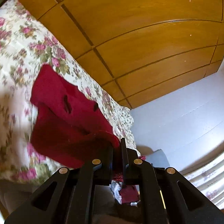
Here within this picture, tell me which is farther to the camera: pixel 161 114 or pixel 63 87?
pixel 161 114

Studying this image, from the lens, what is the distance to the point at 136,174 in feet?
0.22

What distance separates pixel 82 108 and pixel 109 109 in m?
0.50

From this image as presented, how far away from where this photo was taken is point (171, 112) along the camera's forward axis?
55.27 inches

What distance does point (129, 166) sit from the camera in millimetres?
74

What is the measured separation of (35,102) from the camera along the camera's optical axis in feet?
0.72

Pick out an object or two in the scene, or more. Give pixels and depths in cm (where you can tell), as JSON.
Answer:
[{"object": "wooden wardrobe", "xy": [152, 43], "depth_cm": 66.6}, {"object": "white wall", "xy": [186, 120], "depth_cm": 127.6}, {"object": "dark red knitted garment", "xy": [69, 117], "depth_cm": 32.8}, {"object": "floral bedspread", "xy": [5, 68]}]

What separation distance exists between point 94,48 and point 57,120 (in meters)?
0.58

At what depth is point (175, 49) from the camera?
0.74 meters

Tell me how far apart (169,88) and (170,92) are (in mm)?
140

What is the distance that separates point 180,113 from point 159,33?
3.886 ft

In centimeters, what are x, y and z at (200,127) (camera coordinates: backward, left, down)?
(-116.1, -131.0, 22.9)

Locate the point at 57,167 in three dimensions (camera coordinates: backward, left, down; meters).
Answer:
(-0.213, 0.138, 0.136)

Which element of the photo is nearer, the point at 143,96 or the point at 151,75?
the point at 151,75

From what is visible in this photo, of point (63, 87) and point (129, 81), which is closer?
point (63, 87)

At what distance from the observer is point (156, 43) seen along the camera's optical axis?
675 mm

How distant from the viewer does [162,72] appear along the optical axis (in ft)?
3.35

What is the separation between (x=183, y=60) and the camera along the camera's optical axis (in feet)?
2.88
